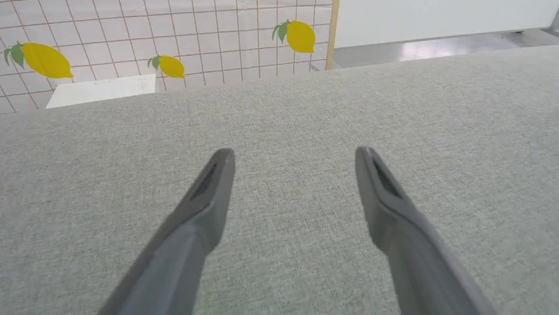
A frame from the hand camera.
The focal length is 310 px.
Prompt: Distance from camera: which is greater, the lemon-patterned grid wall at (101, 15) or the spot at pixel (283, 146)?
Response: the lemon-patterned grid wall at (101, 15)

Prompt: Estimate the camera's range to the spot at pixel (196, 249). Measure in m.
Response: 0.076 m

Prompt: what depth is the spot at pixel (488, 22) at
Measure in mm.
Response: 1163 mm

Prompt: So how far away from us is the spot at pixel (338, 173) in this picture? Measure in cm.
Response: 18.7 cm

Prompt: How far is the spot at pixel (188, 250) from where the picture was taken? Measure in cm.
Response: 7.3 cm

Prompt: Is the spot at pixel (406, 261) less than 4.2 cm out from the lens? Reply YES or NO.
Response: NO

